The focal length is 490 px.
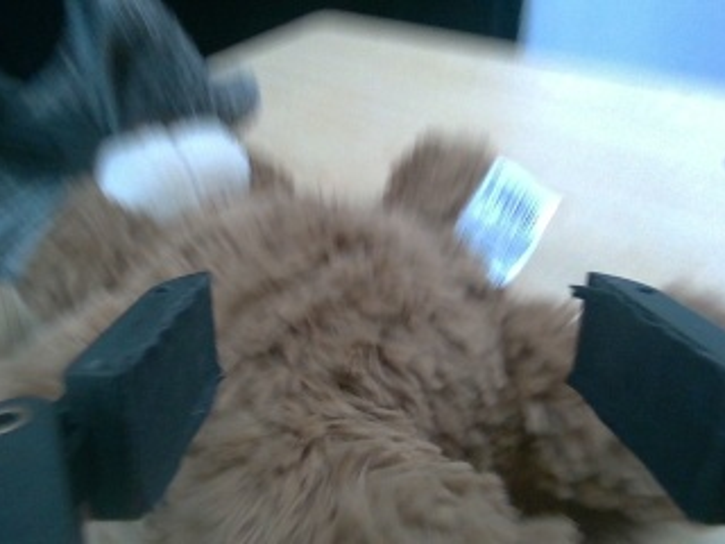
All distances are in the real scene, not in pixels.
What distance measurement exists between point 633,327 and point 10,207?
0.791 ft

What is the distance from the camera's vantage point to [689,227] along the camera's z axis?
0.952 ft

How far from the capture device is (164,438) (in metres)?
0.07

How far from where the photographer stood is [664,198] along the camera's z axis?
313 mm

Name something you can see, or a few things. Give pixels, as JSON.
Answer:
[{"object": "white label", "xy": [506, 223]}]

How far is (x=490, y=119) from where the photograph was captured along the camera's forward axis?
42.0 cm

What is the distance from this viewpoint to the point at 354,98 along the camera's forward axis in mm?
491

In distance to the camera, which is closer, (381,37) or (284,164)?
(284,164)

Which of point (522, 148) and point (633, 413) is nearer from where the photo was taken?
point (633, 413)

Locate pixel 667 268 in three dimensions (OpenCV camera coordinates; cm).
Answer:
(16.5, -0.2, 26.8)

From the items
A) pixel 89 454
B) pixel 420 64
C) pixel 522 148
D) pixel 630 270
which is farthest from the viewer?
pixel 420 64

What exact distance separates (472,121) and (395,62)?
178 mm

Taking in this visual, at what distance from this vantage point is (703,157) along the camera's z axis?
0.34 m

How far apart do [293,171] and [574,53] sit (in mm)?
1672

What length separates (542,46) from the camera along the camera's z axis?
176.0 centimetres

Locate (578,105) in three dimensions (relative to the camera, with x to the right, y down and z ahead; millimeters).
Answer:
(183, -141, 419)

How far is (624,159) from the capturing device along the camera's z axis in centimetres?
35.1

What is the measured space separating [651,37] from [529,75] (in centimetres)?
142.2
